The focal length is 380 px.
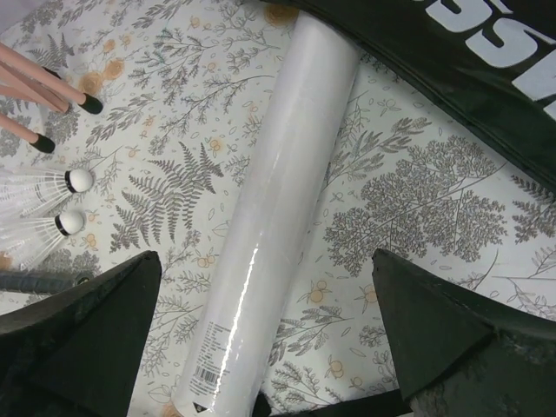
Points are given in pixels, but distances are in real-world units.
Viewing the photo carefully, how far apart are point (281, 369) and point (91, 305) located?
0.271 m

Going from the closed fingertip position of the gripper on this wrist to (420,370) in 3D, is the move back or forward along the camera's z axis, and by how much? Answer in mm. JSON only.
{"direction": "back", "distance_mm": 45}

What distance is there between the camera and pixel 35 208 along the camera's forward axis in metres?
0.459

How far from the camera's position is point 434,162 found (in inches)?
12.83

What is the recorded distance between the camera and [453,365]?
0.085 m

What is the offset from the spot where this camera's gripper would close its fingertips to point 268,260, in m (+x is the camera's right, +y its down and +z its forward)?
(-0.003, 0.021, 0.147)

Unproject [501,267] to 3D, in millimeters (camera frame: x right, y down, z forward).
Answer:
(174, 46, 294)

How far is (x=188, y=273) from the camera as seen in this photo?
0.377 m

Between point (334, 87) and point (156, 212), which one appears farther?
point (156, 212)

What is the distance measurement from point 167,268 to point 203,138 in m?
0.143

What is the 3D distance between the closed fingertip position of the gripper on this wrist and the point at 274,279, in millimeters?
153

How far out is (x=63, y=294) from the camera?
0.314 ft

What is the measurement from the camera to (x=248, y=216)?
304 millimetres

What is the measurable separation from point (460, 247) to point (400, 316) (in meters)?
0.215

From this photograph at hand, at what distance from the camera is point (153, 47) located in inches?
17.91

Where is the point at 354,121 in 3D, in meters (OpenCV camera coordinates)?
(0.071, -0.082, 0.356)

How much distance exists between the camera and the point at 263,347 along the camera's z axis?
0.295 m

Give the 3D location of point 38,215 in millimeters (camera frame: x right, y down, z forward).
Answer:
(-291, 8, 445)

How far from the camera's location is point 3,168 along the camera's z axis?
495 millimetres

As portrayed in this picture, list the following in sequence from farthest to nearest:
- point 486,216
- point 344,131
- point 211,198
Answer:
point 211,198
point 344,131
point 486,216

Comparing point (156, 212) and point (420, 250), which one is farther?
point (156, 212)

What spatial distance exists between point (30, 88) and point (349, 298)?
0.419 meters

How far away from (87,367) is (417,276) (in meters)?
0.092

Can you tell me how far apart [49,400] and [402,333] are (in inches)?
3.82

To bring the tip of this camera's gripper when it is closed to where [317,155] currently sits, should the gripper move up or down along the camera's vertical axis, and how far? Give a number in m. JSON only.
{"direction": "up", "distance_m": 0.064}

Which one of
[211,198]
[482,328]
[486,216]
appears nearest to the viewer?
[482,328]

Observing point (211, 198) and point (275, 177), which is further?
point (211, 198)
